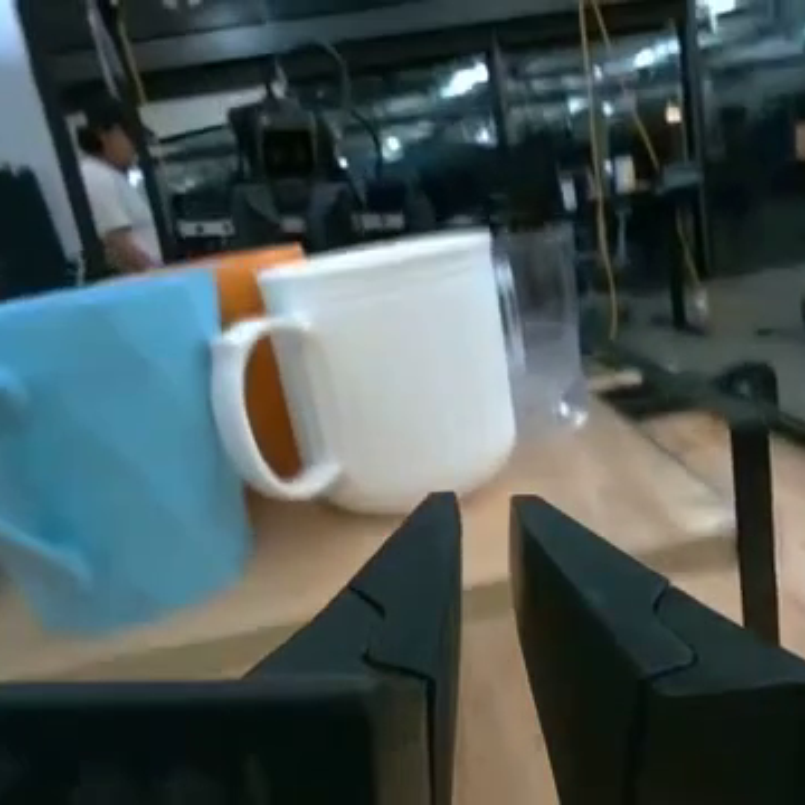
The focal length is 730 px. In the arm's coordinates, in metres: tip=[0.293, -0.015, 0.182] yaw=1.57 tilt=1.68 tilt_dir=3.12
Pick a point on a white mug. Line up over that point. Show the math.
White mug: pixel (383, 311)
Where the gripper would land: below the picture
Gap right in the picture ≈ -0.023 m
Gap up in the picture ≈ 0.128 m
Picture right, in the arm's axes = (cos(yaw), sin(yaw)) = (cos(1.57), sin(1.57)) = (0.001, 1.000)
Picture up, in the arm's axes = (-sin(yaw), cos(yaw)) = (-1.000, 0.001)
Move = gap right × picture right + gap up × picture up = -0.023 × (0.001, 1.000) + 0.128 × (-1.000, 0.001) = (-0.128, -0.023) m
Target = tip + move = (0.293, -0.015) + (-0.128, -0.023) = (0.165, -0.038) m
Distance to move = √((-0.128)² + (-0.023)²) = 0.130 m
Lined up to begin with (within 0.02 m)? 0.130 ≥ 0.02, so no
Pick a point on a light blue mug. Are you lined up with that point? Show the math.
Light blue mug: pixel (61, 459)
Where the gripper would land: below the picture
Gap right in the picture ≈ -0.112 m
Gap up in the picture ≈ 0.083 m
Picture right, in the arm's axes = (cos(yaw), sin(yaw)) = (cos(1.57), sin(1.57)) = (0.001, 1.000)
Picture up, in the arm's axes = (-sin(yaw), cos(yaw)) = (-1.000, 0.001)
Move = gap right × picture right + gap up × picture up = -0.112 × (0.001, 1.000) + 0.083 × (-1.000, 0.001) = (-0.083, -0.112) m
Target = tip + move = (0.293, -0.015) + (-0.083, -0.112) = (0.210, -0.127) m
Distance to move = √((-0.083)² + (-0.112)²) = 0.139 m
Lined up (within 0.02 m)? 0.139 ≥ 0.02, so no
